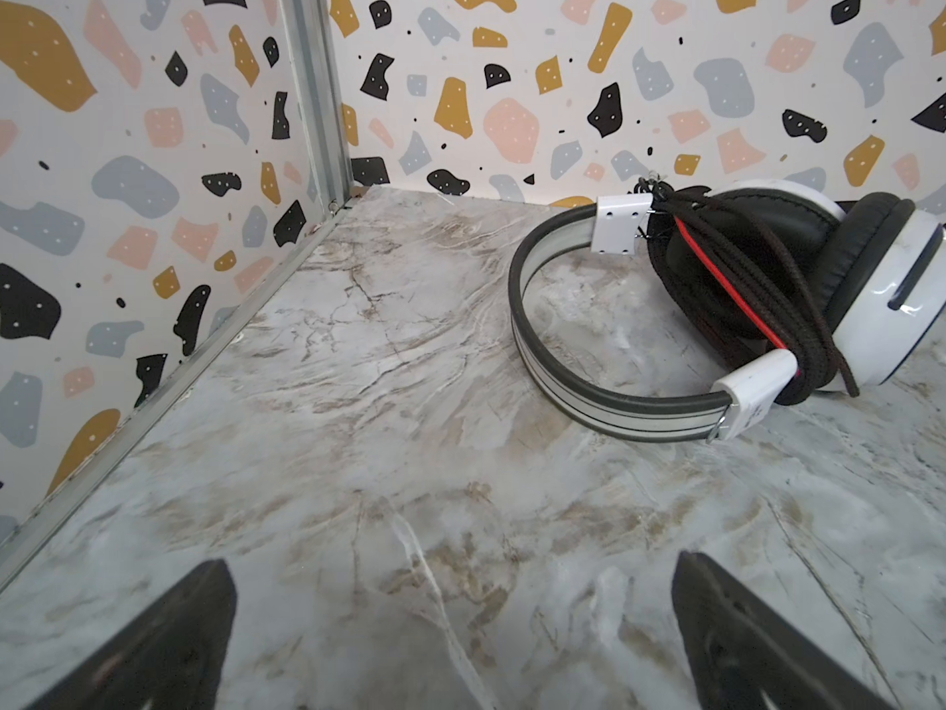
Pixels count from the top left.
[INFO] horizontal and vertical end effector correction for the headset near (810, 285): Right: 185 mm / up: 5 mm
[INFO] the headset near (810, 285) depth along approach from the fingertips: 151 mm
